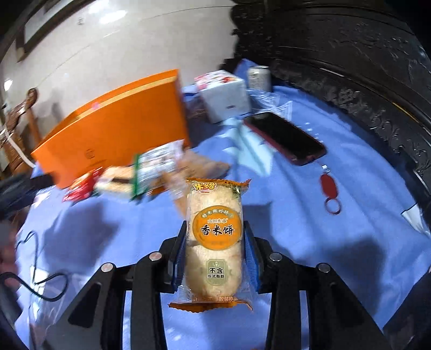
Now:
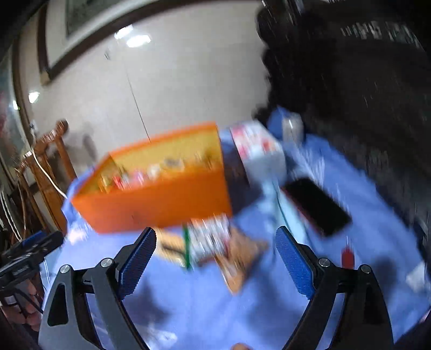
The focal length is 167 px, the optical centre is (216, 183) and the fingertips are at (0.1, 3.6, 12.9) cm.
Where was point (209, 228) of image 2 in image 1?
[160, 151]
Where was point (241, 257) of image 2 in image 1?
[194, 170]
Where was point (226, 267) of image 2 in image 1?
[175, 183]
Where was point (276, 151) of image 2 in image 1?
[236, 82]
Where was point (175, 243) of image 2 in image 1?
[124, 173]
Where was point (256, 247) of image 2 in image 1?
[212, 162]
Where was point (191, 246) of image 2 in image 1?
[140, 170]
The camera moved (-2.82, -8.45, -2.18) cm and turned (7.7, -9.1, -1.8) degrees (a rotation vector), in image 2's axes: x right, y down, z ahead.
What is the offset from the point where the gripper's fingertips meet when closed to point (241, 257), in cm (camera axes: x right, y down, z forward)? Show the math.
Match in image 1: (194, 170)
Lens distortion: too large to triangulate
Estimated depth ~ 19.6 cm
Right of the camera ~ 3.2 cm
Down from the camera ~ 9.5 cm
From the fingertips = (right, down, depth) - fingertips = (3.2, 9.5, 19.6) - (0.1, 3.6, 12.9) = (3.1, 5.9, 6.7) cm
Is that point where the fingertips would close? no
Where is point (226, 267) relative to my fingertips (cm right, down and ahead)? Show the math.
Match in image 1: (175, 183)
Lens distortion: too large to triangulate
Estimated depth ~ 19.2 cm
Right of the camera ~ 1.3 cm
Down from the camera ~ 10.7 cm
From the fingertips = (right, down, depth) - fingertips = (1.3, 10.7, 19.2) - (0.1, 3.6, 12.9) = (1.2, 7.1, 6.3) cm
Is that point where the fingertips would close? no
